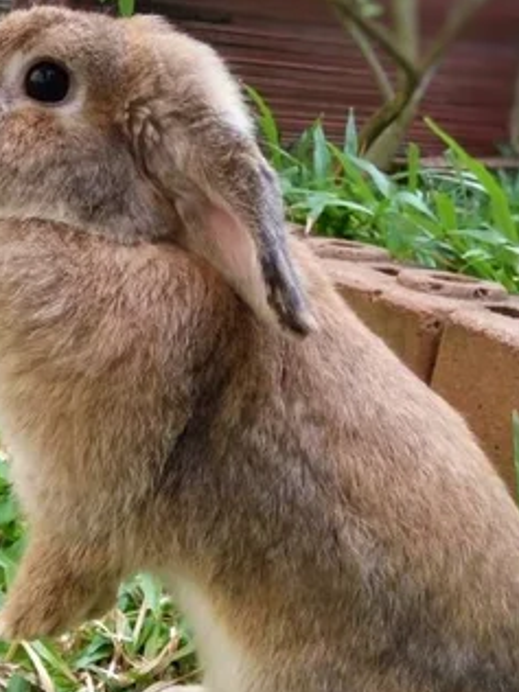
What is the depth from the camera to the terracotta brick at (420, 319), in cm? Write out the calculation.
Edges: (311, 240), (439, 346)
Physical span across the line of sight ≈ 8.1 cm
Span in the image = √((439 − 311)² + (346 − 240)²) = 166 px
Focal length ≈ 1090 px
Distance from the camera = focal length × physical span ÷ span in the image = 1090 × 8.1 ÷ 166 = 53.2 cm
